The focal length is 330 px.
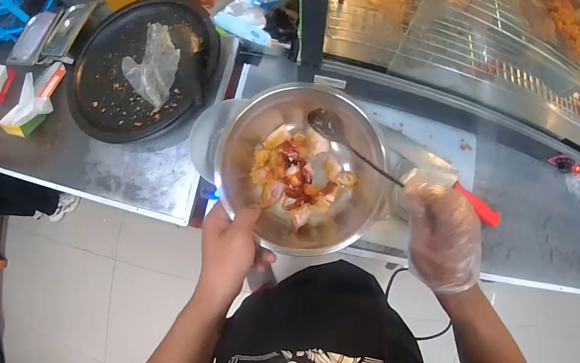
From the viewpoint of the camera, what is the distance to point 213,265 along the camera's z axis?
349mm

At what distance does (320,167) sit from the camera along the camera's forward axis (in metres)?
0.46

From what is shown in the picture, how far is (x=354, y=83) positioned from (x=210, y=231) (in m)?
0.47

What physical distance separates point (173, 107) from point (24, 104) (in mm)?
438

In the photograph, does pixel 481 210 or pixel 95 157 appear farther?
pixel 95 157

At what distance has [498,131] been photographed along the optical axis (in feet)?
2.15

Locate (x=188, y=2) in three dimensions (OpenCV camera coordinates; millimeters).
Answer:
(-225, -421, 650)

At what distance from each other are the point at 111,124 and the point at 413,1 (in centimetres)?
64.1

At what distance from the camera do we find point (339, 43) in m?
0.57

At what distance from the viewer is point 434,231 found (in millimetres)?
311

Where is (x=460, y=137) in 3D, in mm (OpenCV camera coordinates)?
(381, -103, 651)

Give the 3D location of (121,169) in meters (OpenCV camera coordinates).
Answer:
(-0.370, -0.031, 0.653)

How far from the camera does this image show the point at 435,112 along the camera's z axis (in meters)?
0.66

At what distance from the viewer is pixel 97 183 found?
0.63 meters

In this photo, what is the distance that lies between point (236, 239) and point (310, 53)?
343 mm

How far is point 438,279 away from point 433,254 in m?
0.03

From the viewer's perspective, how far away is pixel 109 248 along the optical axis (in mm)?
1406

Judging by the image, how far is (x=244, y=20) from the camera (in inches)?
20.36

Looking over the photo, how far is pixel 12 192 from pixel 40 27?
4.197 feet
